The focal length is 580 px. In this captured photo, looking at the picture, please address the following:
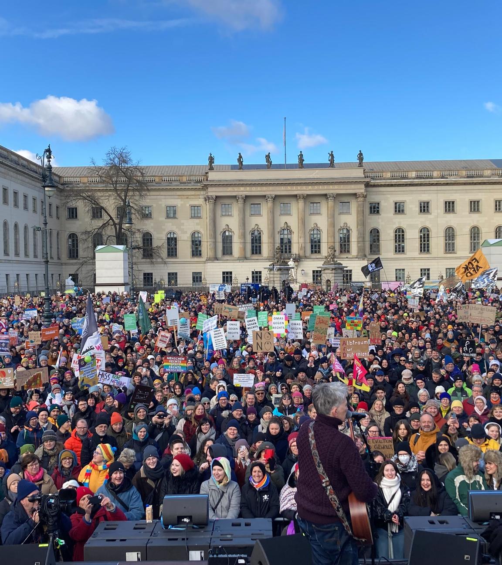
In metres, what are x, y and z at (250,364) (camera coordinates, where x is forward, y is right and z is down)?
(14.22, -0.02, 2.00)

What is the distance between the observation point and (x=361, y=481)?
3.90 metres

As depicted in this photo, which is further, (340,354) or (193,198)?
(193,198)

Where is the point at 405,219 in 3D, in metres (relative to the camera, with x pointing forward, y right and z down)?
(66.38, 17.73, -7.21)

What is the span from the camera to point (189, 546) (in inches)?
180

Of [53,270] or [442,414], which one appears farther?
[53,270]

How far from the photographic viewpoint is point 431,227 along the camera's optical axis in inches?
2625

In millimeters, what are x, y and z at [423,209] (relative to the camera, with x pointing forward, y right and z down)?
(66562, 19828, -8426)

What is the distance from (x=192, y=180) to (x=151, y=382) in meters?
54.6

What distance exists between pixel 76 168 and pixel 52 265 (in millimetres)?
19183

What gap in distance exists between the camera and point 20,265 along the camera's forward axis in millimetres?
51781

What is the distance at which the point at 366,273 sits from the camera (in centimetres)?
3906

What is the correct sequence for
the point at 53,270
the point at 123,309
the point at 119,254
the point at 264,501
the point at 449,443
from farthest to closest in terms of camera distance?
the point at 53,270 > the point at 119,254 > the point at 123,309 > the point at 449,443 > the point at 264,501

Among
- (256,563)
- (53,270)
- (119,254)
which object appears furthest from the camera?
(53,270)

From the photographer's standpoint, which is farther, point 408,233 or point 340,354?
point 408,233

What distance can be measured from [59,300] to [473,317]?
22371mm

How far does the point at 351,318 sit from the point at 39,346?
1061 cm

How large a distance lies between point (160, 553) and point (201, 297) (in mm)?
30157

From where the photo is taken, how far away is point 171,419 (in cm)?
958

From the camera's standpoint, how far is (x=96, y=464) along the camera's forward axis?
711 cm

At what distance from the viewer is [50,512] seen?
5078mm

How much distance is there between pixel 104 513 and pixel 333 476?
294 cm

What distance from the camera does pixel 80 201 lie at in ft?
214
